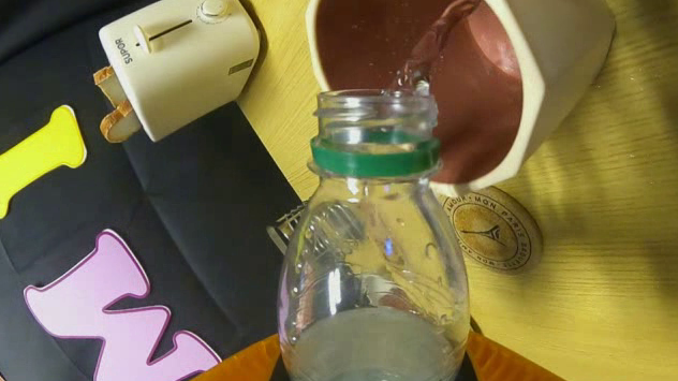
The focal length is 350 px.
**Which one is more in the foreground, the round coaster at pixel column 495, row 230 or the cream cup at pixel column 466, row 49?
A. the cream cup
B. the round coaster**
A

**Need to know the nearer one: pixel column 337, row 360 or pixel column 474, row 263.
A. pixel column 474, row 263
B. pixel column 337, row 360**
B

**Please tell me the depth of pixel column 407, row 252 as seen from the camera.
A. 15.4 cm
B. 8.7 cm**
B

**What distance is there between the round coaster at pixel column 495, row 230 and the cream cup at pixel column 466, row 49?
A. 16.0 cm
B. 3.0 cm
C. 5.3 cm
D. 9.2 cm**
A

